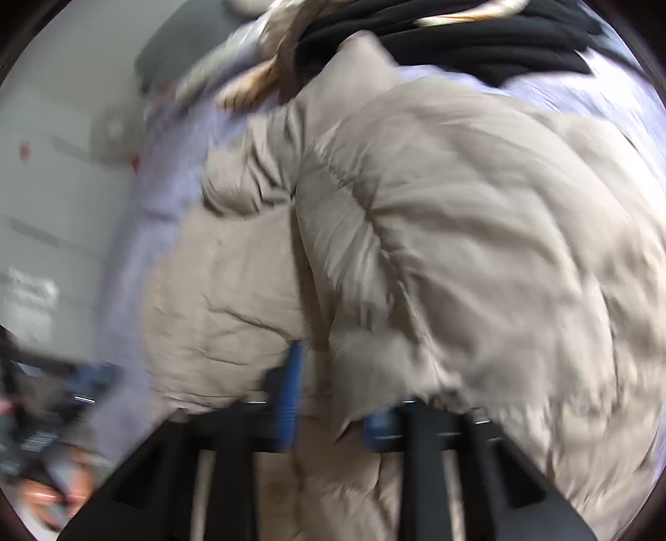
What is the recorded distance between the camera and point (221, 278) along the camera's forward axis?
20.3cm

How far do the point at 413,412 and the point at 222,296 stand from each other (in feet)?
0.561

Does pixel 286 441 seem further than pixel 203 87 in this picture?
No

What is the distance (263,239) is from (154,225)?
1.839 feet

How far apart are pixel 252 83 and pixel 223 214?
0.307 metres

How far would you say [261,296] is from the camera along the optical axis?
0.170 meters

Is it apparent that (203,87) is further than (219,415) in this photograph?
Yes

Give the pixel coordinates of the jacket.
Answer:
[457, 249]

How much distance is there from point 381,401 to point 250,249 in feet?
0.511

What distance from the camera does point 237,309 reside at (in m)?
0.180

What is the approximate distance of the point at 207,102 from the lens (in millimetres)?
667

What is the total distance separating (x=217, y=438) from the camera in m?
0.059

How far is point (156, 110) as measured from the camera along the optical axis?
0.894 m

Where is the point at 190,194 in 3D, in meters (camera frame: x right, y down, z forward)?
(-0.275, -0.179, 0.442)

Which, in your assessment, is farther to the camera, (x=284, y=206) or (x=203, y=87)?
(x=203, y=87)

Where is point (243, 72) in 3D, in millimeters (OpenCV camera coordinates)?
(-244, -613, 527)

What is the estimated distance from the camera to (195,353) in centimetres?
21.1

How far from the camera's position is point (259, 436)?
0.209ft
